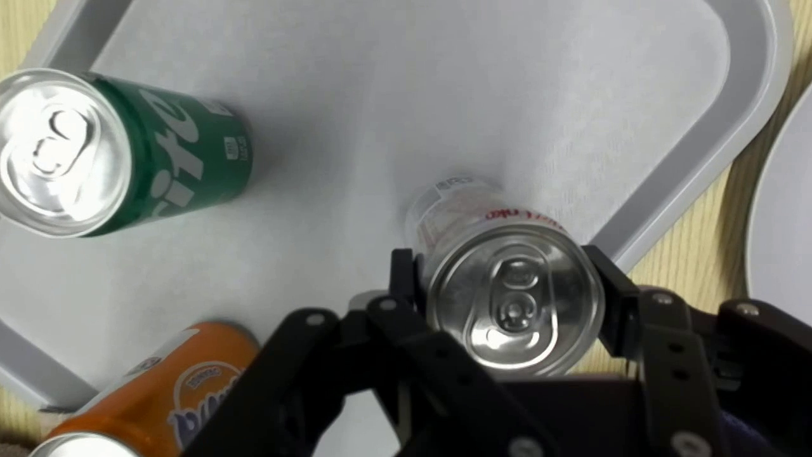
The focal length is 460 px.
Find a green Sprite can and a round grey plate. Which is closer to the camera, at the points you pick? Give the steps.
Green Sprite can: at (125, 153), depth ~ 14.6 cm
Round grey plate: at (779, 233), depth ~ 24.0 cm
Depths: 14.6 < 24.0
Answer: green Sprite can
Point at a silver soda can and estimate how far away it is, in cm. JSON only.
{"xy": [509, 277], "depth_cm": 14.4}
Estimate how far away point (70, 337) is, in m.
0.274
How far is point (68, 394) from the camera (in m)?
0.271
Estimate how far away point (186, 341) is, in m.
0.239
